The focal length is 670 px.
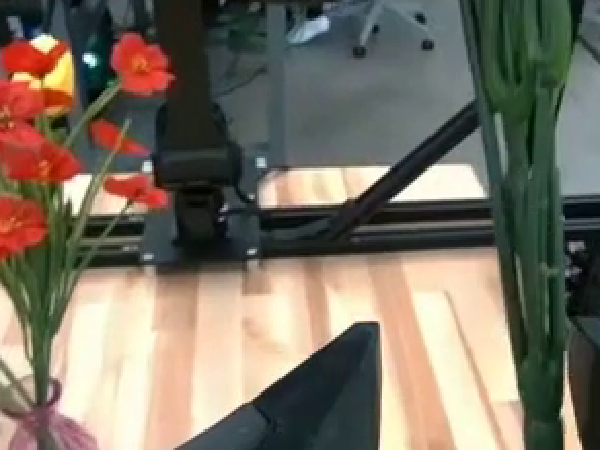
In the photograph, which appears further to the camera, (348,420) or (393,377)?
(393,377)

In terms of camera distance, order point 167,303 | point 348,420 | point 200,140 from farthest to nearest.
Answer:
1. point 167,303
2. point 200,140
3. point 348,420

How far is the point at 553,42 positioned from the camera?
85 mm

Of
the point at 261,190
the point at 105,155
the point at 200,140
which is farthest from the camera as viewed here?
the point at 261,190

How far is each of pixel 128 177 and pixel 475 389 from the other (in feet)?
1.25

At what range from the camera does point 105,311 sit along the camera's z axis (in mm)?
704

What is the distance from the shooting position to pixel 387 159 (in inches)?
99.57

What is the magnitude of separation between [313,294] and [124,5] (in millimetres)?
2457

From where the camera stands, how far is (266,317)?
2.275ft

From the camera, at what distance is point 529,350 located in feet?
0.31

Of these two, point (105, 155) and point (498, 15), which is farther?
point (105, 155)

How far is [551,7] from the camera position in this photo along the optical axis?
0.08m

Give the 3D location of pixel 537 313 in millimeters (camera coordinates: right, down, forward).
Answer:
(34, 13, 91)

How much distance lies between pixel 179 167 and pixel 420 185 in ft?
1.12

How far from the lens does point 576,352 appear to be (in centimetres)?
9.5

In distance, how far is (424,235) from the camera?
0.78 metres

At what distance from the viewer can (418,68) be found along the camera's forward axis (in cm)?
321.9

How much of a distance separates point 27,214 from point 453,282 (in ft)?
1.54

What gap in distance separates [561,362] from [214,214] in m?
0.66

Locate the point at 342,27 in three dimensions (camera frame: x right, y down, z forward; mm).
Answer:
(234, -1049, 3569)

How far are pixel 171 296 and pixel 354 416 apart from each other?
2.148ft

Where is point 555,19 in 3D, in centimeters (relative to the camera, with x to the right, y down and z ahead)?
(3.4, -2.7, 8.4)

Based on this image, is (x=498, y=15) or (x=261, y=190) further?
(x=261, y=190)
